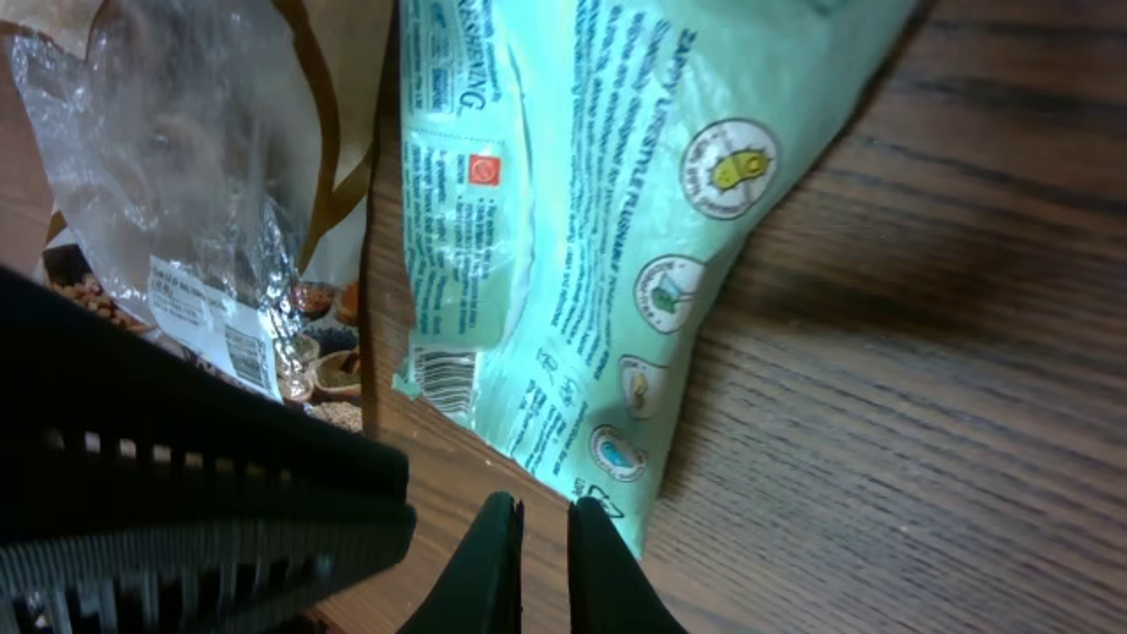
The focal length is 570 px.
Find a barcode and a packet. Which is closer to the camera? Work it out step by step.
Barcode: at (444, 368), depth ≈ 12.7 cm
Packet: at (620, 124), depth ≈ 7.5 cm
Comparison: 7.5 < 12.7
Closer: packet
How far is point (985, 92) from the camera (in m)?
0.079
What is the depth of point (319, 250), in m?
0.159
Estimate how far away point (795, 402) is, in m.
0.112
